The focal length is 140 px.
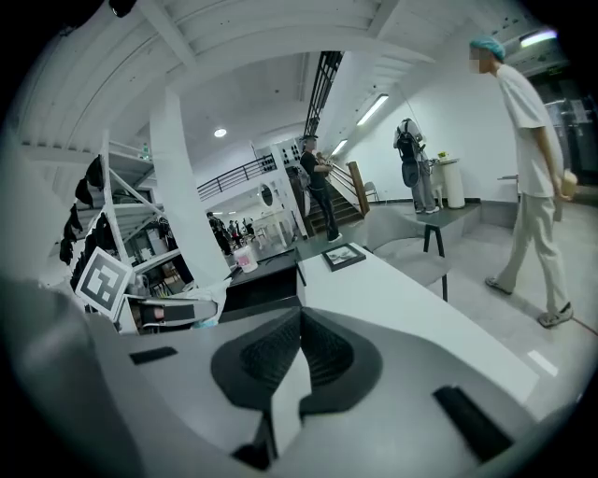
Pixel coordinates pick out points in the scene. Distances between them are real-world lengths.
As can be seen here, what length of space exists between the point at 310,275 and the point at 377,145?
434.3 centimetres

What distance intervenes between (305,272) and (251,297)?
7.34 inches

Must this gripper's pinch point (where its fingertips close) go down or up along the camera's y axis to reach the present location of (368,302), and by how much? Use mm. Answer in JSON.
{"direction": "down", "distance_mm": 71}

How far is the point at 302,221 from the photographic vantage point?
9.928ft

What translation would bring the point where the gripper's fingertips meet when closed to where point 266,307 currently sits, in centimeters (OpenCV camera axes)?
(-6.2, 8.3, 15.2)

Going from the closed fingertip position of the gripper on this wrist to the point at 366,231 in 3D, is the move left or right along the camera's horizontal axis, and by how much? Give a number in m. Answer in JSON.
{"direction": "right", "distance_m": 0.462}

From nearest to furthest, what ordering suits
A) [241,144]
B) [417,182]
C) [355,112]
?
[417,182] → [355,112] → [241,144]

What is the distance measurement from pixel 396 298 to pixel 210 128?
771.7 centimetres

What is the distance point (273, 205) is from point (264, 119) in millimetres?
5156

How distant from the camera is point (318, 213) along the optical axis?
3345 mm

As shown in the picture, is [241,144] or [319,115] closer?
[319,115]

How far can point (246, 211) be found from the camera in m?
6.948

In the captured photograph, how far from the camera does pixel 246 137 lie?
5678mm

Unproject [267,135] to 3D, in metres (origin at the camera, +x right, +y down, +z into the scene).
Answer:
(-1.696, -5.128, 6.011)

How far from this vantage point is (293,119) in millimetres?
5691

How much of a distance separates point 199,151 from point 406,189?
8295 millimetres

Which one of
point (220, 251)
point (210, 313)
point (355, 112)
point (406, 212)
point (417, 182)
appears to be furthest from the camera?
point (355, 112)

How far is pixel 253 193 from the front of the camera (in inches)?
268.08

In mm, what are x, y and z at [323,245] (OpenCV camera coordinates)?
(383, 111, 2436)

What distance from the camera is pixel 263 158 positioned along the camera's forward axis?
20.775 feet

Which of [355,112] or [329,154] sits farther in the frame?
[329,154]

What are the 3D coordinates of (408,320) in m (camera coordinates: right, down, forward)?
(0.168, 0.129, 0.172)

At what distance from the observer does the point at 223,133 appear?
4.945 meters

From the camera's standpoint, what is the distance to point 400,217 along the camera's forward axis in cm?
92.5

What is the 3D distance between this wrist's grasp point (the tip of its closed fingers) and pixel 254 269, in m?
0.371

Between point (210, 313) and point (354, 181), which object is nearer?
point (210, 313)

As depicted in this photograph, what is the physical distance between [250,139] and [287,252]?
25.149 ft
